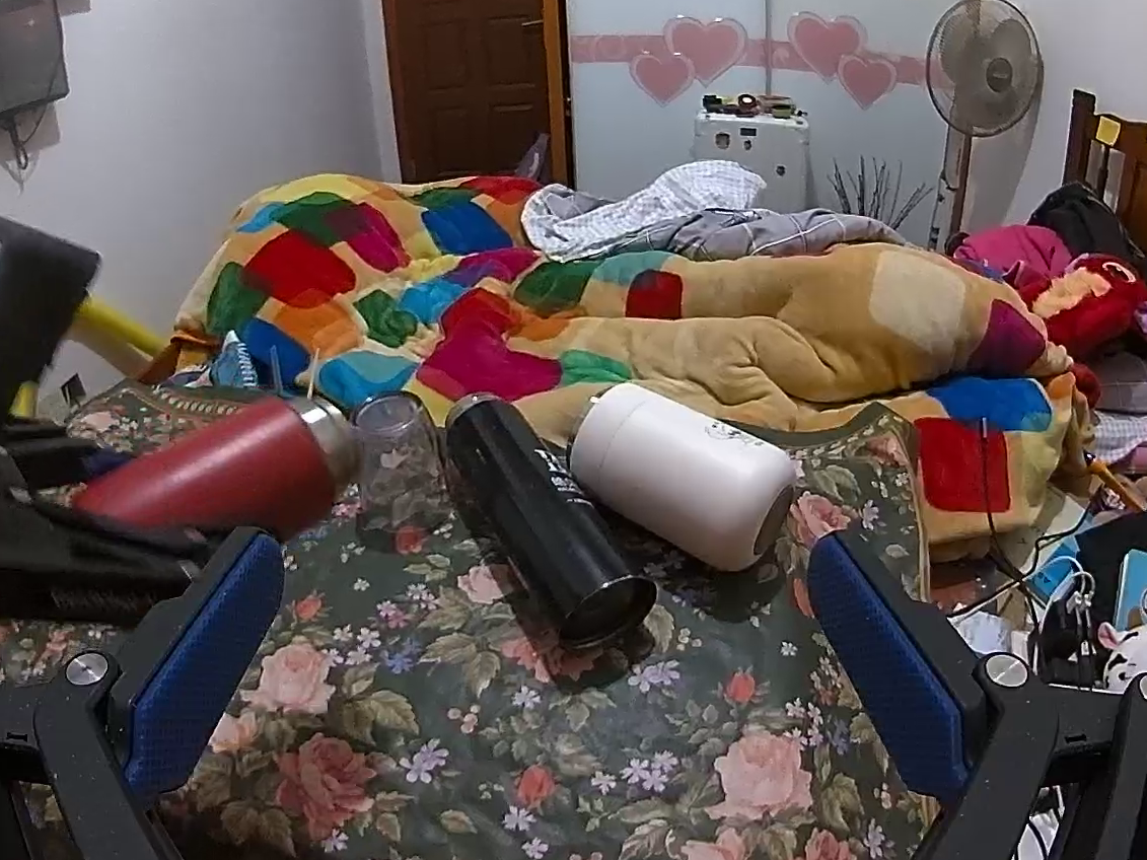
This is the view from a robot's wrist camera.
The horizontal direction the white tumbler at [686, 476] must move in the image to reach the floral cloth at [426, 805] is left.
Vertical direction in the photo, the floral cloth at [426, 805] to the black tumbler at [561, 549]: up.
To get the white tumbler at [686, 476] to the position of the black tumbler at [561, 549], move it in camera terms 0.075 metres to the left, 0.037 metres down and 0.023 metres back.
